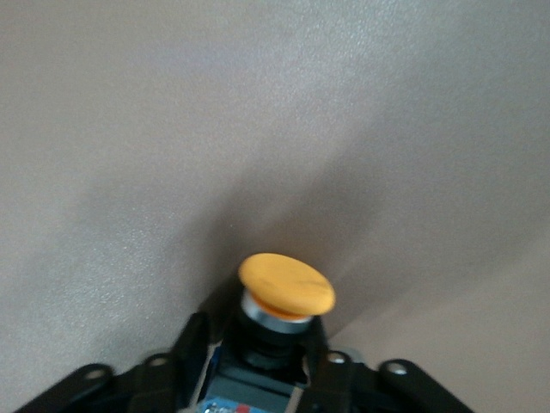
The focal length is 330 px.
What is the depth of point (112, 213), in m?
0.147
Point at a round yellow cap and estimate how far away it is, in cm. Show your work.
Pixel: (289, 288)
Opposite edges: (240, 265), (329, 309)
Apparent span = sqrt((329 - 240)^2 + (309 - 265)^2) = 99 px
Real span: about 3.9 cm
Distance = focal length * real span / apparent span = 330 * 3.9 / 99 = 13.0 cm
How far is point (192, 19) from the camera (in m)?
0.131
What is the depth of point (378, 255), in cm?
15.0
